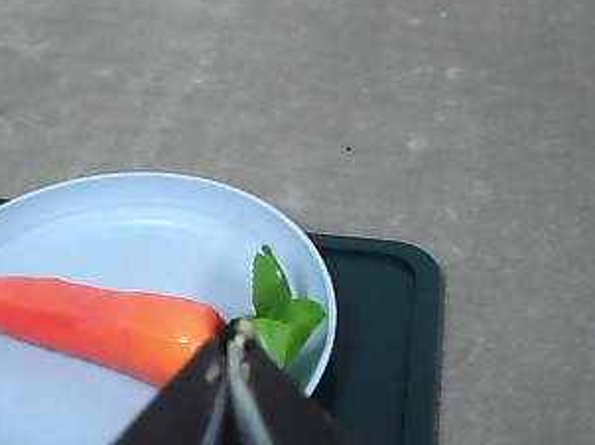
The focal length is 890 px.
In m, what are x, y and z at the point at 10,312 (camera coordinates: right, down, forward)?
(-0.128, 0.040, 0.392)

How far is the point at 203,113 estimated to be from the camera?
56.3cm

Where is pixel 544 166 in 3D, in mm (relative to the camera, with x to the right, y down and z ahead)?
(141, -33, 522)

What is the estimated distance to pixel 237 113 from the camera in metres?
0.563

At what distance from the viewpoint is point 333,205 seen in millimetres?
496

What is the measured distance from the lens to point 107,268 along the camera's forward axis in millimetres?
440

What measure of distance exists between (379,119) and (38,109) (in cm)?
22.0

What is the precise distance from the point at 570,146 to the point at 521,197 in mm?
60

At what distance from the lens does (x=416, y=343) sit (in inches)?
16.36

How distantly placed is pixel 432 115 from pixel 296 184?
10.8 centimetres

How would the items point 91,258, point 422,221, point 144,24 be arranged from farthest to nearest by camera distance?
point 144,24
point 422,221
point 91,258

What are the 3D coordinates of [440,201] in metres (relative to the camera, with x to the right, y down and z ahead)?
(0.079, -0.012, 0.500)

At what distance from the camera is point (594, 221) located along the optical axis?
487 millimetres

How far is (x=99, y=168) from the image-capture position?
0.520 m

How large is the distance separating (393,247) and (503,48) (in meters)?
0.227

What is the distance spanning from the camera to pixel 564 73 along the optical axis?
594 millimetres

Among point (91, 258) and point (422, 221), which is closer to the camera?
point (91, 258)

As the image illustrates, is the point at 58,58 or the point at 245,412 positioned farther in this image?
the point at 58,58

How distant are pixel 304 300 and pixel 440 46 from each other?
0.976ft

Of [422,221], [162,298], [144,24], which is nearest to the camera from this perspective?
[162,298]

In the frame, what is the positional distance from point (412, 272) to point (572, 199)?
4.42 inches

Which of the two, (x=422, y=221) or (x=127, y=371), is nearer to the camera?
(x=127, y=371)

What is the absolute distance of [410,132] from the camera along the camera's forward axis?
548mm
